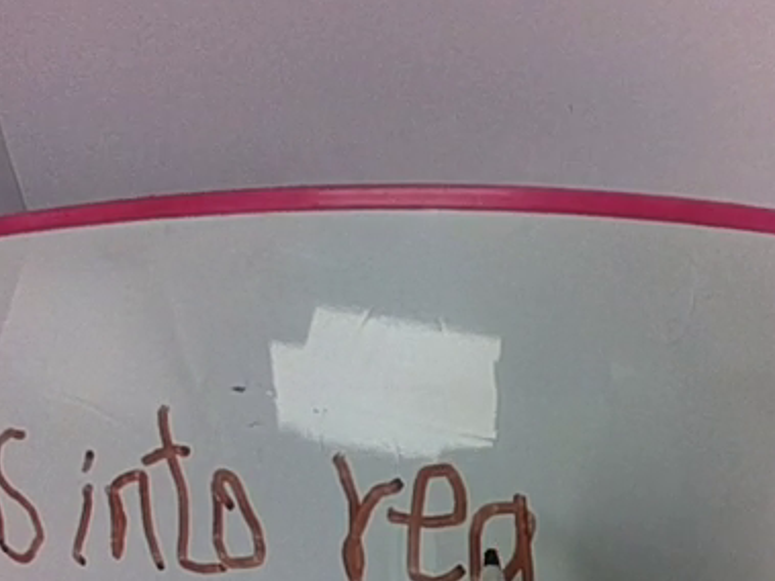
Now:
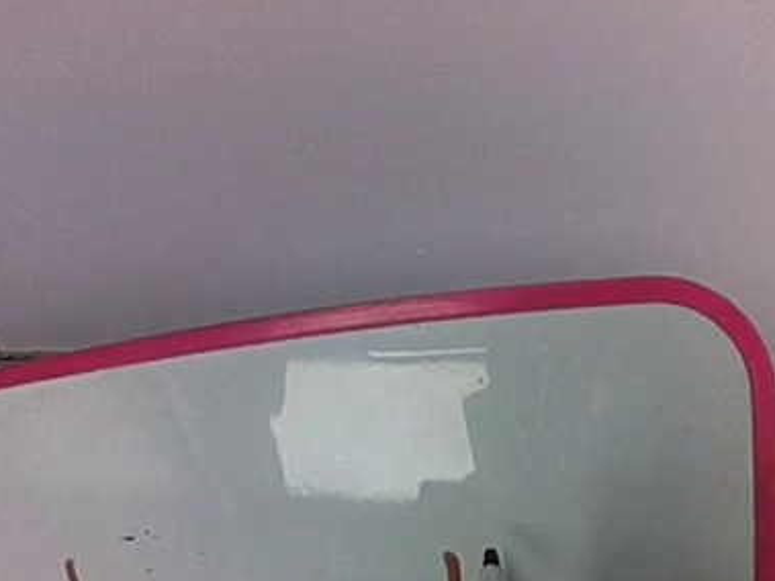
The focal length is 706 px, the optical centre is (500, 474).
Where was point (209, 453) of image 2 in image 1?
[344, 310]
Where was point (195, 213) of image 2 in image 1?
[268, 127]
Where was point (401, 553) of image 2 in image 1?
[529, 435]
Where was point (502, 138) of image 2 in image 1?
[592, 96]
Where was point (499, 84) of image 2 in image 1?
[599, 44]
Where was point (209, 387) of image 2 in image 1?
[356, 244]
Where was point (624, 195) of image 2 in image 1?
[702, 170]
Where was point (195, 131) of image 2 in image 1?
[282, 46]
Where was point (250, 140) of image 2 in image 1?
[338, 61]
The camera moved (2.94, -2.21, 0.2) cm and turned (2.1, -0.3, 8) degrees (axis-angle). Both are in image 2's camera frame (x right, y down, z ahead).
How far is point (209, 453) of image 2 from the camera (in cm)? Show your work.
Match in image 1: (344, 310)
Lens distortion: too large to triangulate
Depth ≈ 16.0 cm
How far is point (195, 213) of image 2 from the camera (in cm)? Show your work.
Match in image 1: (268, 127)
Lens distortion: too large to triangulate
Depth ≈ 55.4 cm
